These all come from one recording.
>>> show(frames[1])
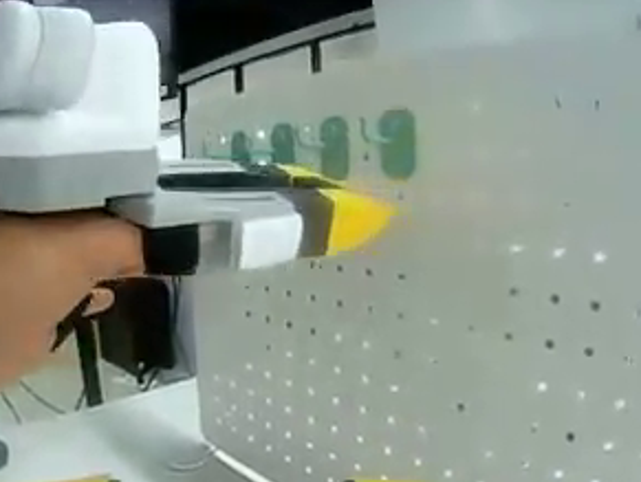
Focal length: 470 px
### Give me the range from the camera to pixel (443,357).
283 mm or so.

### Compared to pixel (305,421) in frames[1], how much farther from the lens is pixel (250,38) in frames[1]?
3788 mm.

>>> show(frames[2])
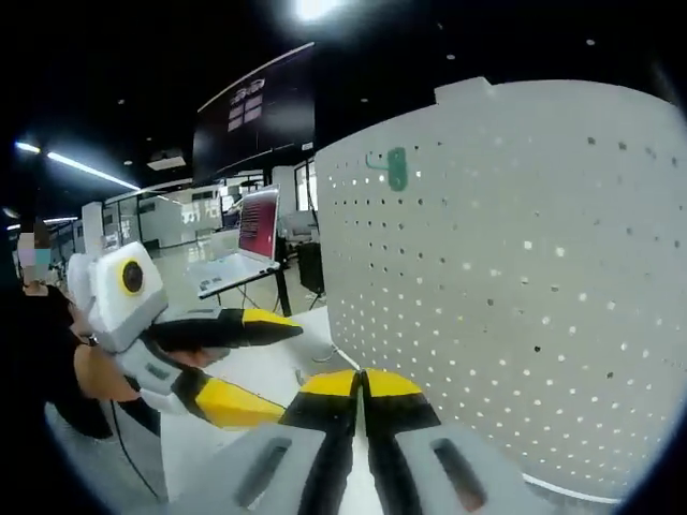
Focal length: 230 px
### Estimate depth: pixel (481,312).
Approximately 170 mm.

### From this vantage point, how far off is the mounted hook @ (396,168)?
Looks like 215 mm.

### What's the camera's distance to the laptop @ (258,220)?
I'd say 702 mm.

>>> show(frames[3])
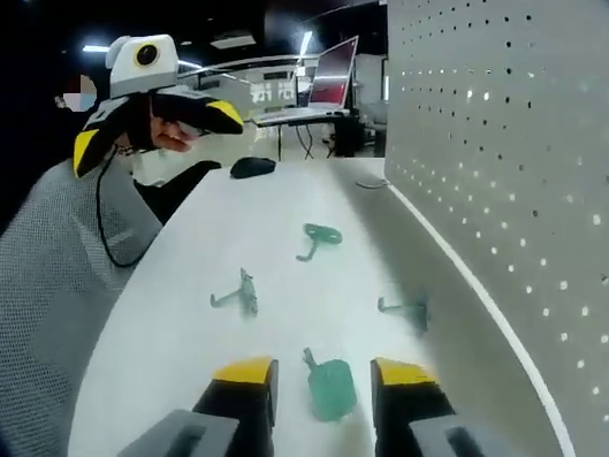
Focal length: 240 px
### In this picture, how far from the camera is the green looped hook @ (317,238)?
Estimated at 277 mm.

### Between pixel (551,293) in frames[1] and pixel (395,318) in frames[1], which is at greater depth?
It's pixel (395,318) in frames[1].

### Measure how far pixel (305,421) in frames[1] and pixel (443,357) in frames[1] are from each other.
146 mm or so.

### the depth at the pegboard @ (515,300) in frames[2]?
Looks like 142 mm.

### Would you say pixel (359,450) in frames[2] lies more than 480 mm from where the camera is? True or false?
false

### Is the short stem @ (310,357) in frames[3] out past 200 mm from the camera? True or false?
false

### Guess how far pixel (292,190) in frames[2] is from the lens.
Somewhere near 5621 mm.

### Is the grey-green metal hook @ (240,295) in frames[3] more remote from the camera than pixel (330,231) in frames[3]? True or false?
false

